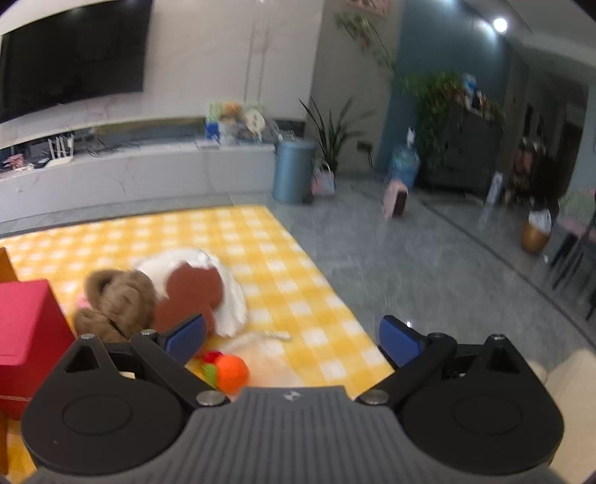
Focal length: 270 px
the blue bin z distance from camera ... 1.7 meters
rust-brown plush pixel ... (190, 290)
the spot at pixel (310, 105) → the spot at pixel (281, 87) length ... 0.3 meters
the spot at pixel (222, 99) z distance from camera ... 1.7 meters
